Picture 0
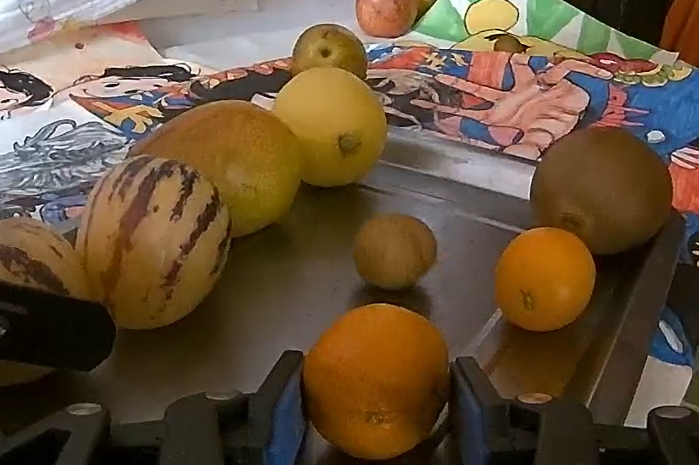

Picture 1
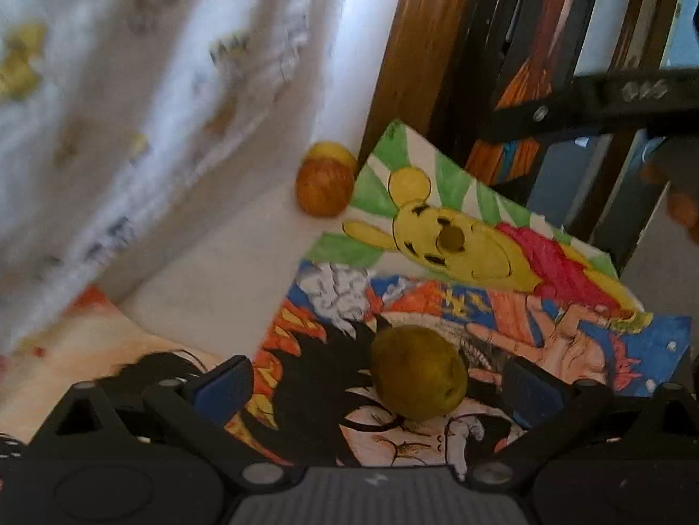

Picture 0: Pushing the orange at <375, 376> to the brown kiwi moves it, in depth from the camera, farther
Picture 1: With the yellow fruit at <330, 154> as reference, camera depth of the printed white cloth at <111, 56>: closer.
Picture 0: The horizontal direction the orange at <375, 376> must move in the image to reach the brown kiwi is right.
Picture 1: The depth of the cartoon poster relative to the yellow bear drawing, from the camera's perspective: closer.
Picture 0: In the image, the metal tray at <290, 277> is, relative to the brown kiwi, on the left.
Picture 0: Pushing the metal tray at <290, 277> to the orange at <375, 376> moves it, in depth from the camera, closer
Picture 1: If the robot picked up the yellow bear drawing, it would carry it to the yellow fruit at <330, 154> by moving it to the left in the frame.
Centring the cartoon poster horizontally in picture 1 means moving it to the left.
